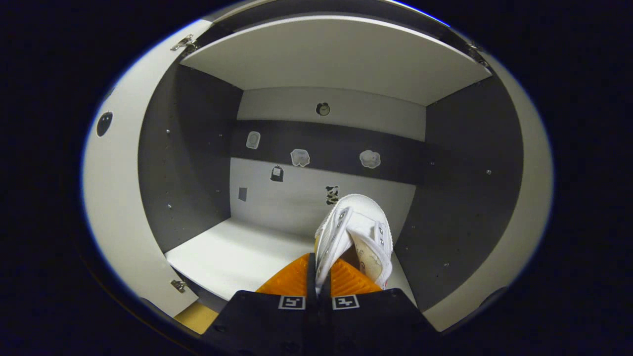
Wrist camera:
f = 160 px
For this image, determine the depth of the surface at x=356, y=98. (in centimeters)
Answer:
Estimated at 31.8 cm.
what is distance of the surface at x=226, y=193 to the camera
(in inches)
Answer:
The depth is 15.9 in.
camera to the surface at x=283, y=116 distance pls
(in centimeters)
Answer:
The depth is 35.2 cm.
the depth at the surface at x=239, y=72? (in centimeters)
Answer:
It's 23.1 cm away.
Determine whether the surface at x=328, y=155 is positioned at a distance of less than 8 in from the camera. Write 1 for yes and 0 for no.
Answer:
0
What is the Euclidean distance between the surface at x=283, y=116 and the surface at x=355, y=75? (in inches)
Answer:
Best guess: 8.0 in.
